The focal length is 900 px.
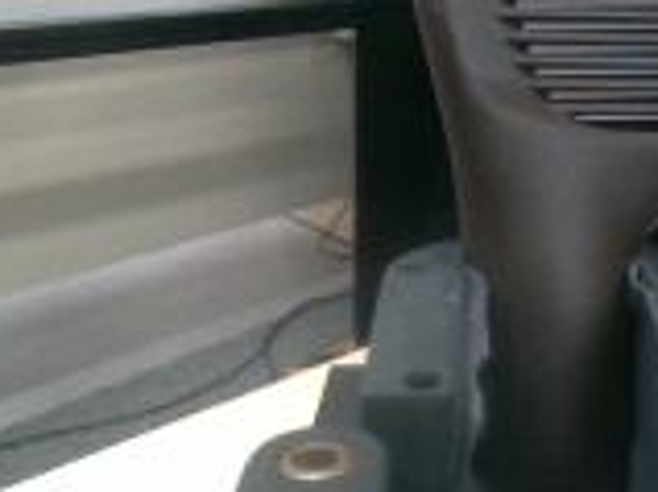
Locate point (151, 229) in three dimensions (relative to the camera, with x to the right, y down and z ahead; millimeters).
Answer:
(-298, -27, 1609)

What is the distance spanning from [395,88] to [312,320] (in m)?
0.743

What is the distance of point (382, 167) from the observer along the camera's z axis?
1408 mm

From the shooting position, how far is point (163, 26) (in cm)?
108.8

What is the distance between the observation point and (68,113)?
1442 millimetres

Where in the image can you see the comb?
(577, 370)

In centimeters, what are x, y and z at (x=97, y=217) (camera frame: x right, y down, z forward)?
(-37.0, -4.6, 153.8)

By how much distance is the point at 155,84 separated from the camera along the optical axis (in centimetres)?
151.2

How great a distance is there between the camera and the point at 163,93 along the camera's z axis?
1528 mm

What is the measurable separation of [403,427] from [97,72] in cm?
144.6

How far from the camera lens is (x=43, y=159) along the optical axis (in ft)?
4.755

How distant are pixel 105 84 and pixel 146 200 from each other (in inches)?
8.51

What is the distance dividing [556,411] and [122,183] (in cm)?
150.2

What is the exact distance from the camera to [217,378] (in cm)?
175.4

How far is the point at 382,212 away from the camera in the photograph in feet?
4.723
